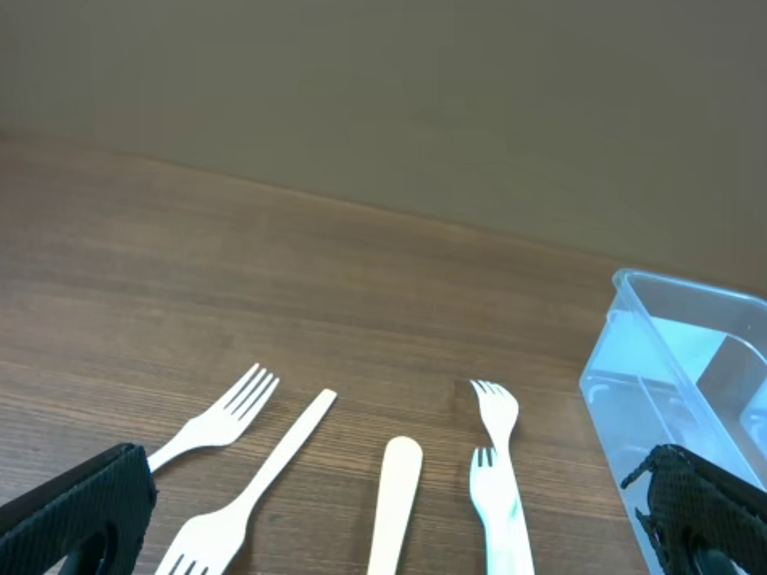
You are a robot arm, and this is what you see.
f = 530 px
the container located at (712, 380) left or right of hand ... Right.
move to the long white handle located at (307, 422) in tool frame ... 58 millimetres left / 143 millimetres down / 180 millimetres forward.
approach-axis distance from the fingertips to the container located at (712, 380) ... 271 millimetres.
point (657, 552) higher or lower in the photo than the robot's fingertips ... Lower.
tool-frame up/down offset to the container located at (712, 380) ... 179 millimetres down.
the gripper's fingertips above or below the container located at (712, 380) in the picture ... Below.
